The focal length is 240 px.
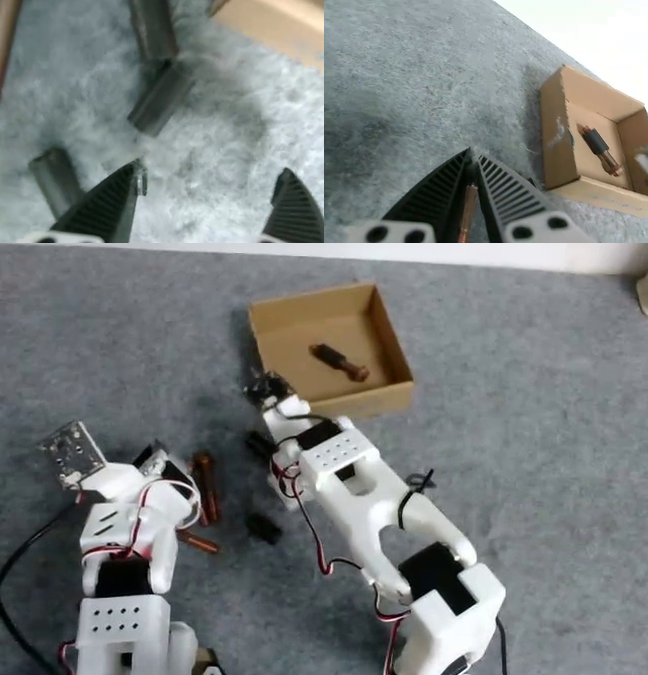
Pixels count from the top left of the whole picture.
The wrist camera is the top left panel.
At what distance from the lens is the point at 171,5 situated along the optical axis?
11.3cm

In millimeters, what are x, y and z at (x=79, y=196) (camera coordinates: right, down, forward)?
(-46, 41, 133)

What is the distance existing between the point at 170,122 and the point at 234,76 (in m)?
0.041

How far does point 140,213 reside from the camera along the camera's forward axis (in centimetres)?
14.2

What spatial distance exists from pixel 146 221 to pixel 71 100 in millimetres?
82

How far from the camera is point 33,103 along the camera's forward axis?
0.413 feet

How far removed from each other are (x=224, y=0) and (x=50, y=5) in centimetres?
8.0

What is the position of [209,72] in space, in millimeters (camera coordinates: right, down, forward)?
(24, -25, 121)

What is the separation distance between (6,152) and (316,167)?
0.173 meters

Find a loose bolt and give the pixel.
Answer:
(3, 40)

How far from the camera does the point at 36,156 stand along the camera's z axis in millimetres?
133

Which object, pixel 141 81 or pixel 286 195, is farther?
pixel 141 81

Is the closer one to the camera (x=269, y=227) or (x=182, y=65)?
(x=269, y=227)

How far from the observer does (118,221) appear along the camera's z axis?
87 mm

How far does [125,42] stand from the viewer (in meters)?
0.118

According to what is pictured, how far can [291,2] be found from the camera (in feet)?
0.222

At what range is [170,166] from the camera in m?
0.134
